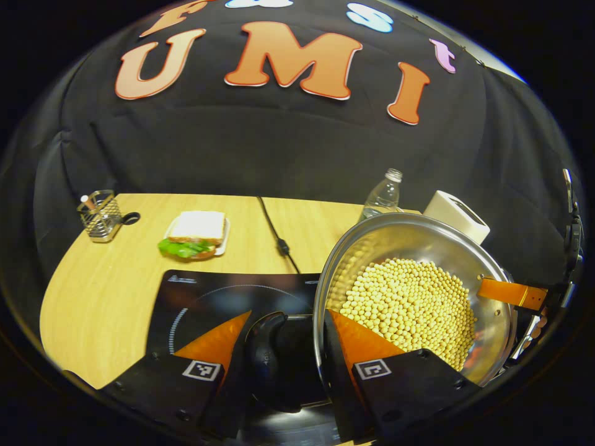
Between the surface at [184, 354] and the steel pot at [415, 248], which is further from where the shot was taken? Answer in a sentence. Comparing the steel pot at [415, 248] with the surface at [184, 354], the object at greater depth is the steel pot at [415, 248].
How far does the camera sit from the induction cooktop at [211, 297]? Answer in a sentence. The induction cooktop at [211, 297] has a depth from the camera of 232 mm.
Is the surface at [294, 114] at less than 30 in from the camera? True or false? true
